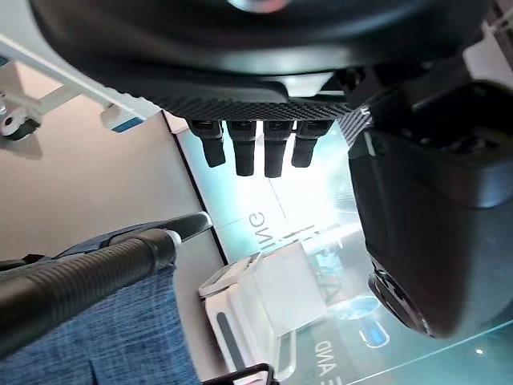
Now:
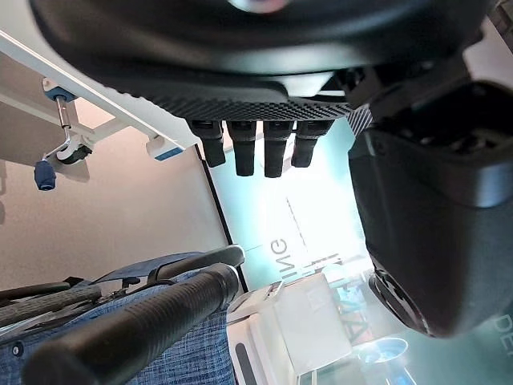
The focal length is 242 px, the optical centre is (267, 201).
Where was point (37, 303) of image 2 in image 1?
out of view
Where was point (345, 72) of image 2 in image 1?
on the gripper
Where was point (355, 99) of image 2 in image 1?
on the gripper
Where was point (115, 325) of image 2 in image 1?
on the gripper
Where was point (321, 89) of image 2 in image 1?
on the gripper
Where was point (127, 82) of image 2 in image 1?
on the gripper
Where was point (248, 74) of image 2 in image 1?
on the gripper
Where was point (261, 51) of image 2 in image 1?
on the gripper
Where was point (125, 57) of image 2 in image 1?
on the gripper
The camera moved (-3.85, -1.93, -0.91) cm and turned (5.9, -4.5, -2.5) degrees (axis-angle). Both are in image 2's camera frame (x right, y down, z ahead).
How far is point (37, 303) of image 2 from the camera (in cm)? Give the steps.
Same point in image 1: out of view, so can't triangulate
Depth by eye ≈ 32.3 cm
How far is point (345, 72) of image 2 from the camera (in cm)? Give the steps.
Same point in image 1: it moves with the camera, so can't triangulate
Depth by eye ≈ 5.6 cm
